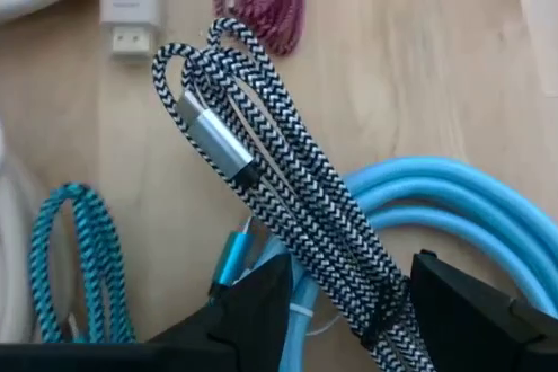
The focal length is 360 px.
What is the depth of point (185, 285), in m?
0.111
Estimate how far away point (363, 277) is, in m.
0.100
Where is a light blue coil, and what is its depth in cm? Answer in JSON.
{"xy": [492, 226], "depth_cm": 12.8}
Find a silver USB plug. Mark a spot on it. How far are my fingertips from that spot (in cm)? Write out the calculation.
Where the fingertips would meet: at (347, 267), depth ≈ 10.9 cm
Silver USB plug: at (215, 142), depth ≈ 8.7 cm
Ahead = object depth - fingertip depth = 8.7 - 10.9 = -2.2 cm
Right of the fingertips ≈ -3.4 cm
Down from the fingertips ≈ -3.4 cm
Distance = √(ahead² + right² + down²) = √((-2.2)² + (-3.4)² + (-3.4)²) = 5.3 cm
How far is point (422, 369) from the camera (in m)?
0.102
